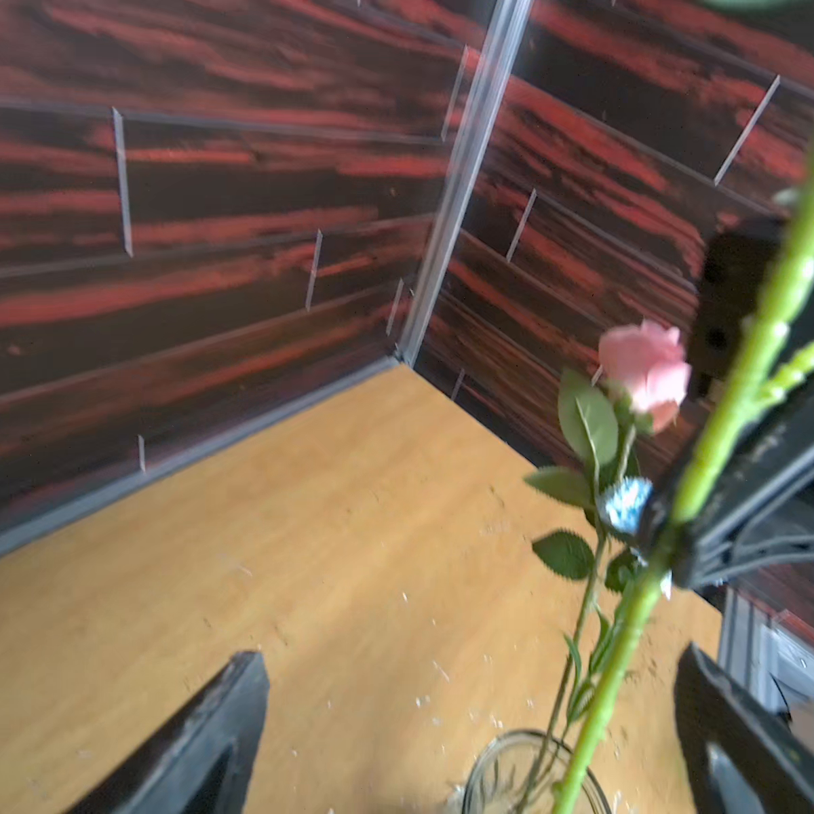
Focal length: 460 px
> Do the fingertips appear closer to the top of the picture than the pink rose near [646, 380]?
No.
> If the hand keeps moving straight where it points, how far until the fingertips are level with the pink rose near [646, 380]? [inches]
Around 7.1 in to go.
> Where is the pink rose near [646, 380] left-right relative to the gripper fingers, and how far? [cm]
About 10.7 cm to the right, I think.
